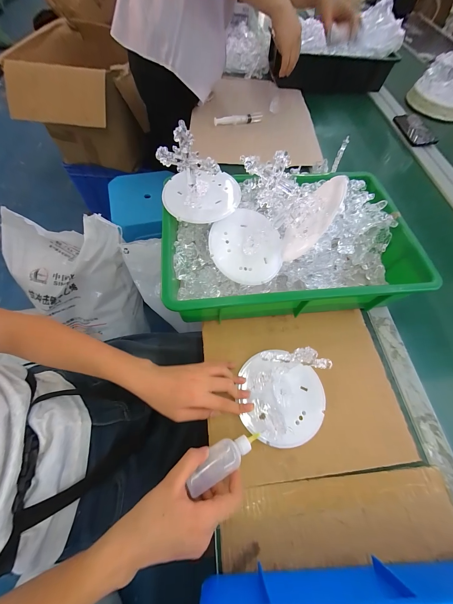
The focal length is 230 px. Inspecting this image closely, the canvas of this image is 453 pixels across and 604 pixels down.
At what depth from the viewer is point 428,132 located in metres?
0.86

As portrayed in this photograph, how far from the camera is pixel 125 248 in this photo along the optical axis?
72.1cm

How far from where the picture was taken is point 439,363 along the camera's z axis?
134.7cm

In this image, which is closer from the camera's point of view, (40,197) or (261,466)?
(261,466)

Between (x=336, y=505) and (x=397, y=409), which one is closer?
(x=336, y=505)

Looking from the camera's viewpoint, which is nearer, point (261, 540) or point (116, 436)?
point (261, 540)

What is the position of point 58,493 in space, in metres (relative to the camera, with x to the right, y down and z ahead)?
(-0.223, 0.254, 0.300)

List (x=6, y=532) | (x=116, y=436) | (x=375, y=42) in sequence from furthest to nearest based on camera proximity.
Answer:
(x=375, y=42)
(x=116, y=436)
(x=6, y=532)

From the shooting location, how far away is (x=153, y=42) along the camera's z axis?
0.57 metres

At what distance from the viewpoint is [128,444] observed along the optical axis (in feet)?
1.26

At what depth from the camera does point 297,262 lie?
1.361 feet

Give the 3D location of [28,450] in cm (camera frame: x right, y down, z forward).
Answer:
(-25.4, 19.0, 28.9)

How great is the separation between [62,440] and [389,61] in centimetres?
130.9

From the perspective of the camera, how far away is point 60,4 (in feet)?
3.97

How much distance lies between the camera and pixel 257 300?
0.31 m

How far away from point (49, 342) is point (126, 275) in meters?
0.55

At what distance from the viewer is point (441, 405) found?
49.32 inches

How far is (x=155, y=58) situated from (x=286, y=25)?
1.127 ft

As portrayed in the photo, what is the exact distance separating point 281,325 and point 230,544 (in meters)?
0.29

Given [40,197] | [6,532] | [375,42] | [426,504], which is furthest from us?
[40,197]

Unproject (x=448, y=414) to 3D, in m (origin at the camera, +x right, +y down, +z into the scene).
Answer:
(1.206, 0.613, 1.226)

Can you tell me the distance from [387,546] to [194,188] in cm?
52.9

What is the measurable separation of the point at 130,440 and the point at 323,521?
306mm
